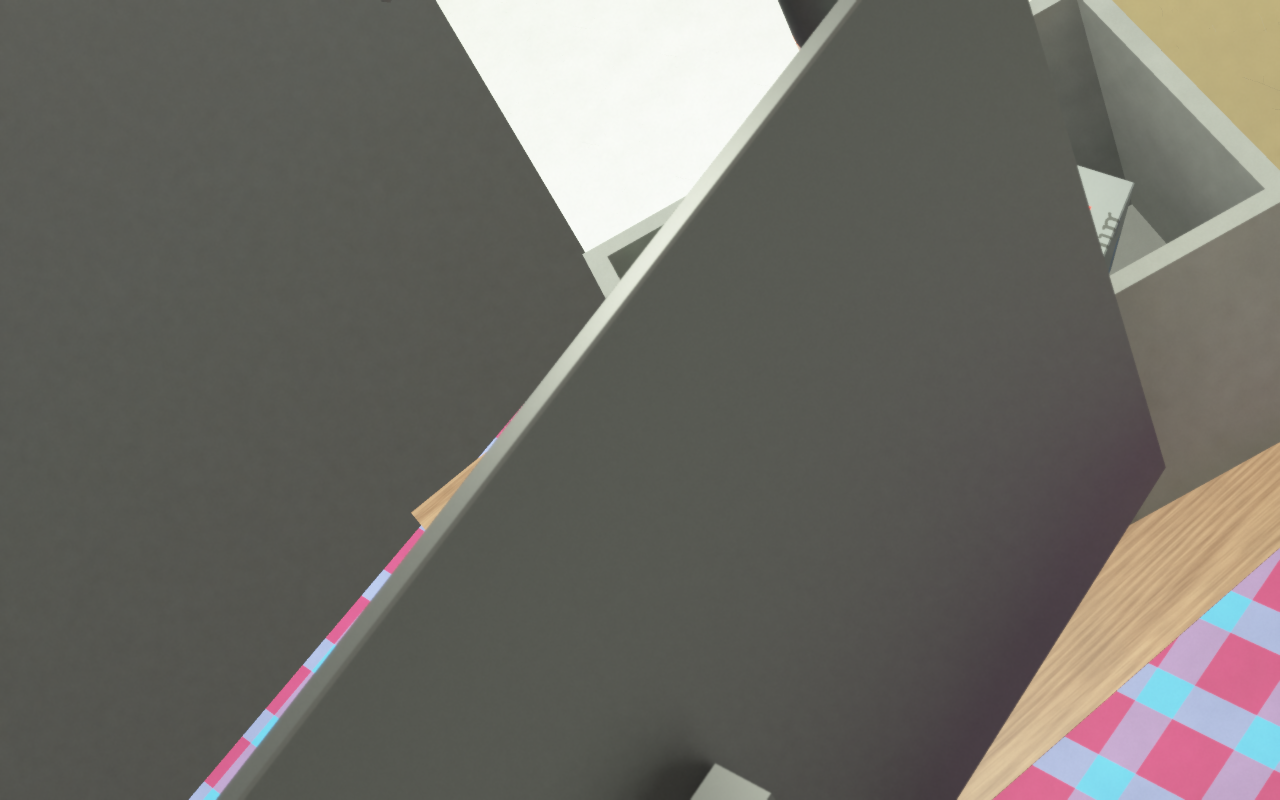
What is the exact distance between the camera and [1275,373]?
0.969 m

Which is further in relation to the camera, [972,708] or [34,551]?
[34,551]

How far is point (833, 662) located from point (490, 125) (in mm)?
899

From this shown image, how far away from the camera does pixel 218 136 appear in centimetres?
137.1

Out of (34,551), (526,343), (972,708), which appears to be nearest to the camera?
(972,708)

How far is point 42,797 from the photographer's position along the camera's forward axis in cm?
146.0

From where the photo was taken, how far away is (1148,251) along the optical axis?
111.1 cm

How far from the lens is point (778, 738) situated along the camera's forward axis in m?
0.719

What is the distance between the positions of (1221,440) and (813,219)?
0.434 meters

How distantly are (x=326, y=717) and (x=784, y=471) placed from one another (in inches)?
7.88

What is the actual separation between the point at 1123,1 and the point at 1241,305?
2.069ft

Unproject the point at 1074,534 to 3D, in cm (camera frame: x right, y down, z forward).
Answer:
(19.0, 5.9, 85.8)

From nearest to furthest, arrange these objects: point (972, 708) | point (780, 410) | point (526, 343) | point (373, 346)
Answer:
point (780, 410)
point (972, 708)
point (373, 346)
point (526, 343)

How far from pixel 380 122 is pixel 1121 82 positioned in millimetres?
634

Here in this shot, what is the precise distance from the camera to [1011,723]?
0.970 m

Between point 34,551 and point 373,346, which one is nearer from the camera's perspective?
point 34,551

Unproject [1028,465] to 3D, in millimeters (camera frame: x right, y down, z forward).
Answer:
(159, 27, 805)

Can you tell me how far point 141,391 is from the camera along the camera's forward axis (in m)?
1.398

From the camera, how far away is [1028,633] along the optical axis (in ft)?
2.798

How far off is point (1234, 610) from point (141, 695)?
34.08 inches

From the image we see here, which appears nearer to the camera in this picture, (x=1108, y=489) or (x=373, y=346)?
(x=1108, y=489)

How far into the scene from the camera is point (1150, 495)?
3.287 feet

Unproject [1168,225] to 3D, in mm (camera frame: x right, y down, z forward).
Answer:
(292, -97, 1085)
